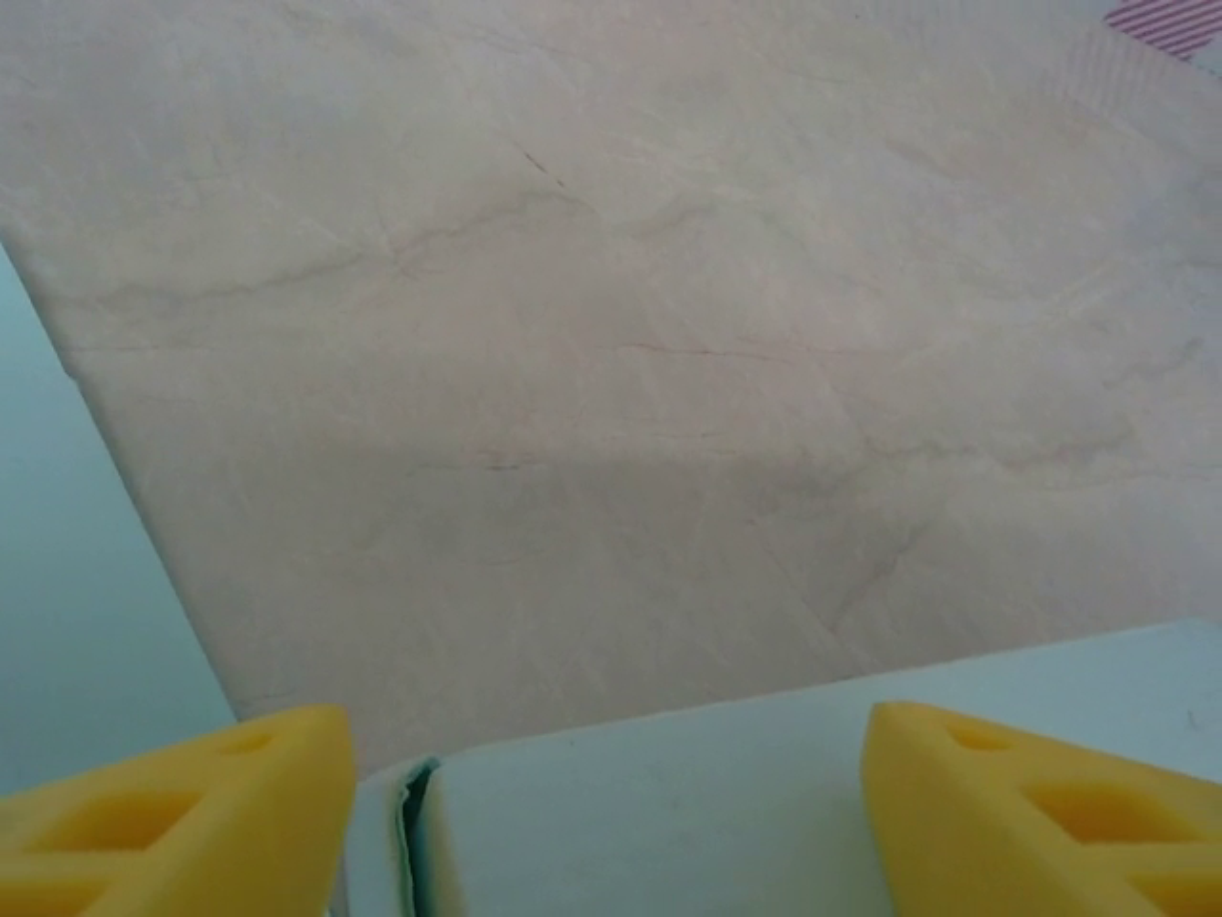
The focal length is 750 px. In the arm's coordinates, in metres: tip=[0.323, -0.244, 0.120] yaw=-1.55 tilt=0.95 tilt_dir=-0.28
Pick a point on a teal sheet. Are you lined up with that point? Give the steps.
Teal sheet: pixel (711, 810)
Spot straight below the gripper: (606, 744)
Offset right in the image ≈ 0.012 m
Offset up in the image ≈ -0.008 m
Image right, in the arm's axes = (cos(yaw), sin(yaw)) = (cos(-1.55), sin(-1.55)) = (0.021, -1.000)
Image up, in the arm's axes = (-sin(yaw), cos(yaw)) = (1.000, 0.021)
Move = offset right × image right + offset up × image up = 0.012 × (0.021, -1.000) + (-0.008) × (1.000, 0.021) = (-0.008, -0.012) m
New position = tip + move = (0.323, -0.244) + (-0.008, -0.012) = (0.315, -0.256) m
Length of the move = √((-0.008)² + (-0.012)²) = 0.014 m
Lined up (within 0.02 m)? 0.014 < 0.02, so yes
